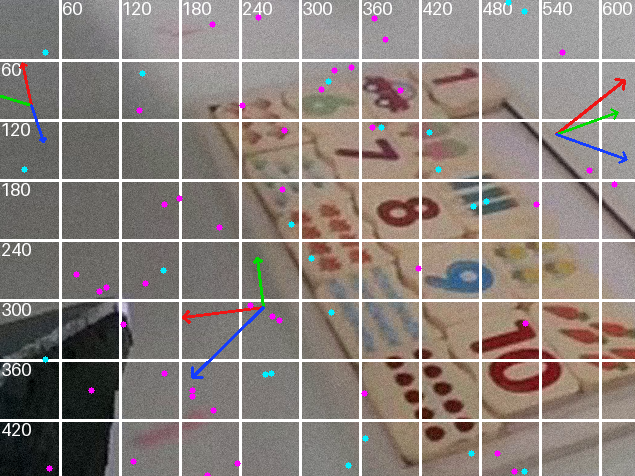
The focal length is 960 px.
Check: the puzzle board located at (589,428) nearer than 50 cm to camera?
yes

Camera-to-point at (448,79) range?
38.9 cm

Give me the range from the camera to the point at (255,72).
39.8 cm

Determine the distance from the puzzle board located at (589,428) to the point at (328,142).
14.9 cm

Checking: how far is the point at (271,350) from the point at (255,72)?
16.1 cm

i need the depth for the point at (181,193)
33.1 cm

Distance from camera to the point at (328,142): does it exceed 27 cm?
yes

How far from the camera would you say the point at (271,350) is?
27.3 cm

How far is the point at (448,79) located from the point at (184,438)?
20.3 cm

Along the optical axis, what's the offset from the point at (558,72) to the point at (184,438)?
-15.4 cm

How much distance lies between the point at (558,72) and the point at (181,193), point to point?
17.4 cm

